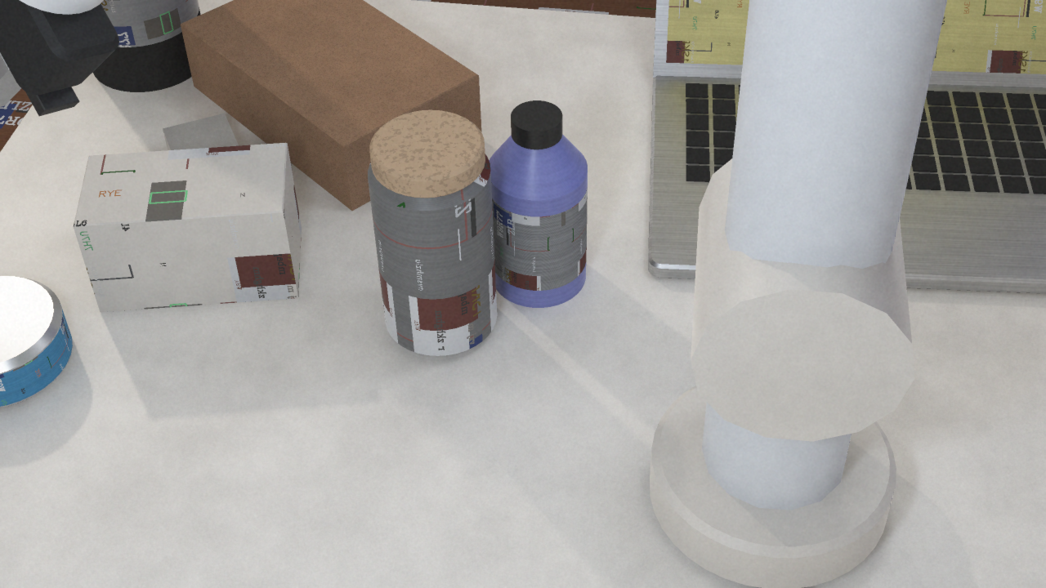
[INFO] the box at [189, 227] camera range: 85.3 centimetres
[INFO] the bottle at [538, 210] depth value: 83.6 centimetres
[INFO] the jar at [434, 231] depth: 78.6 centimetres
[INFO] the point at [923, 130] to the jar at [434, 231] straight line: 39.4 centimetres
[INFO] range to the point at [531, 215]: 83.9 centimetres
